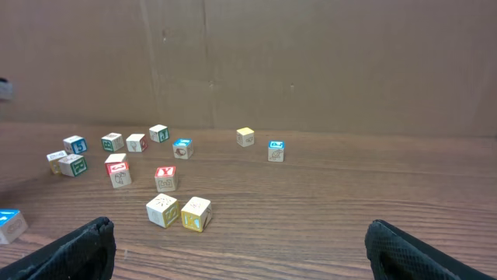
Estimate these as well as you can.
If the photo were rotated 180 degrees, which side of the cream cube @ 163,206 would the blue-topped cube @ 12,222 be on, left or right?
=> right
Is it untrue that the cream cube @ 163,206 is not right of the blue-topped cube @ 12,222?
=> yes
